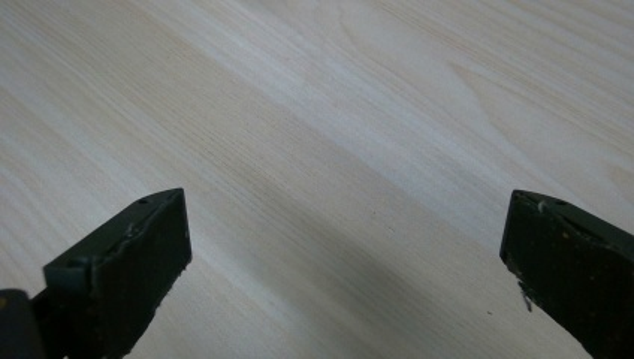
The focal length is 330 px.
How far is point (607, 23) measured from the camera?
6.50 inches

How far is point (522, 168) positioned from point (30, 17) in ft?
0.911

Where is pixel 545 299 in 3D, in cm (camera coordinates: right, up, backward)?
(5.3, -2.8, -7.4)

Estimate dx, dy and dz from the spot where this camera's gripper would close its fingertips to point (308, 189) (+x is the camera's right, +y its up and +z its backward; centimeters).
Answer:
(-1.2, 0.2, -4.1)

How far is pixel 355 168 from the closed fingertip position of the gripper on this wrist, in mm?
45

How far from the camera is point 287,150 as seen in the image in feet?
0.520

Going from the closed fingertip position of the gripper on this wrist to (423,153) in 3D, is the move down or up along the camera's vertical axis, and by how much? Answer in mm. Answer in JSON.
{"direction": "up", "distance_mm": 19}

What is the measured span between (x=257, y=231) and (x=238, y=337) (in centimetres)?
4.6

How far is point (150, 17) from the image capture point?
0.182m

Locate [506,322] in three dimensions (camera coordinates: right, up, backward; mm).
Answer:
(79, -60, -135)

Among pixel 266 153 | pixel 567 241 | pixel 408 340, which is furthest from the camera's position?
pixel 266 153

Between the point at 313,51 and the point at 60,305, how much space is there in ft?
0.495

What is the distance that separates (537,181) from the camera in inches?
5.82

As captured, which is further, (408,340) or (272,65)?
(272,65)

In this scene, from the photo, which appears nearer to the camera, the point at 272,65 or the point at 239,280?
the point at 239,280

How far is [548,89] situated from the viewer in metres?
0.158

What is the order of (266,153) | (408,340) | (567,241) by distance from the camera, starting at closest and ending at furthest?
(567,241) → (408,340) → (266,153)

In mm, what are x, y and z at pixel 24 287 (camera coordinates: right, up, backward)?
(-135, -50, -150)

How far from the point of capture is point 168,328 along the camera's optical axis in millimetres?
142

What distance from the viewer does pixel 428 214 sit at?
0.147m

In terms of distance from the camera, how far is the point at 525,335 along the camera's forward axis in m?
0.133

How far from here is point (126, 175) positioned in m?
0.160

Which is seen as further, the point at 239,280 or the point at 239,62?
the point at 239,62

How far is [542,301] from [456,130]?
0.318 feet

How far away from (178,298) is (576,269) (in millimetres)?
143

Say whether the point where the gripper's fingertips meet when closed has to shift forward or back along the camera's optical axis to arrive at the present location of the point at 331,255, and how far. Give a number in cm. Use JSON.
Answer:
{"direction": "forward", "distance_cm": 3.3}

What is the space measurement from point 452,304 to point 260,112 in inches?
4.91
